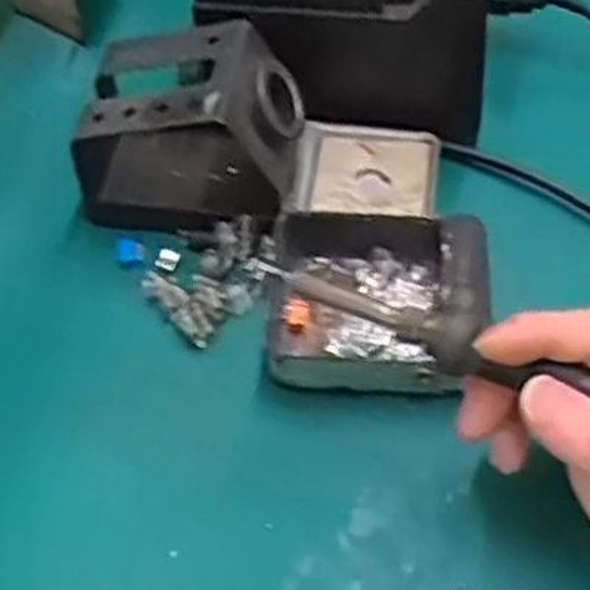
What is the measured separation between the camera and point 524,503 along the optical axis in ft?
1.224

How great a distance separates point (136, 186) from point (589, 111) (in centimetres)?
24.6

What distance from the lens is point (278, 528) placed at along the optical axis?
37.2 centimetres

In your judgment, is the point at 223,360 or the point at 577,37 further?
the point at 577,37

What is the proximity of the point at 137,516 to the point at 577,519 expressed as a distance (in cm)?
17.0

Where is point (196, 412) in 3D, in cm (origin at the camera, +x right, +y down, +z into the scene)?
(-4.0, 4.8, 40.3)

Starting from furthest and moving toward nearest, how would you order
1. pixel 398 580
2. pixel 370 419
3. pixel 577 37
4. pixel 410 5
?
pixel 577 37 > pixel 410 5 > pixel 370 419 > pixel 398 580

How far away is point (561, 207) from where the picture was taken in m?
0.468

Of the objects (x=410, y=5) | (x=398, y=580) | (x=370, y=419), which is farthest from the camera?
(x=410, y=5)

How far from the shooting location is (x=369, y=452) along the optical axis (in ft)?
1.275

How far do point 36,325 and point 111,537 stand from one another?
11.1 cm

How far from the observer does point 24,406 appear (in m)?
0.403

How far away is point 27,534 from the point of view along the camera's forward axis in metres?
0.366

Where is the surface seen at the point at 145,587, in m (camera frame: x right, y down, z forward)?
(-0.055, 0.108, 0.361)

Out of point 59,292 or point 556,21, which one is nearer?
point 59,292

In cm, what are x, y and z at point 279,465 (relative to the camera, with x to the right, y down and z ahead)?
(-0.6, 6.8, 38.8)

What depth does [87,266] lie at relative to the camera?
17.99 inches

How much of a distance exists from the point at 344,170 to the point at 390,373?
0.406 feet

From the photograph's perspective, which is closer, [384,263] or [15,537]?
[15,537]

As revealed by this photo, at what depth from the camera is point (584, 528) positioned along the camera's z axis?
36.5 cm

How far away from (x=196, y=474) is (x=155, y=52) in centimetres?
19.4

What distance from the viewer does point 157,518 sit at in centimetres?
37.7

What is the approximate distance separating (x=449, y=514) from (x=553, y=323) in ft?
0.328
